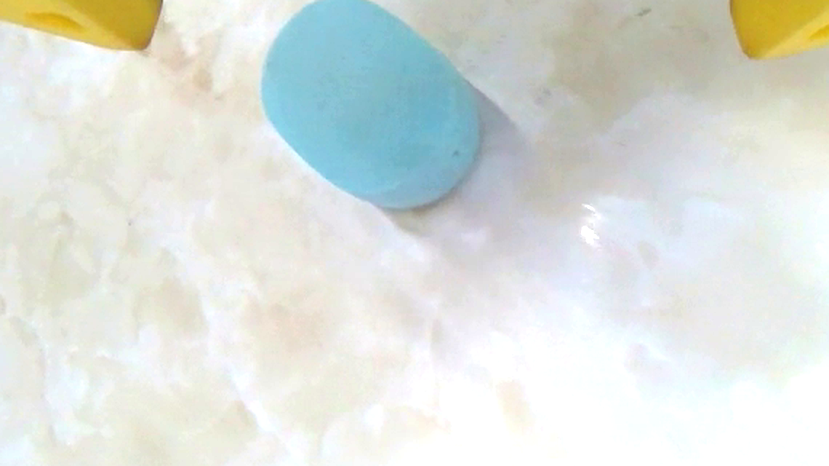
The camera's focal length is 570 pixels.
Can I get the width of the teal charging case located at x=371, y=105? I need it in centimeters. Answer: 3.9 centimetres
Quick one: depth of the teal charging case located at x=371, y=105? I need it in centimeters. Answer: 13.1 centimetres
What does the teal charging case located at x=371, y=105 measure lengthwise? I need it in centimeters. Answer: 6.1 centimetres
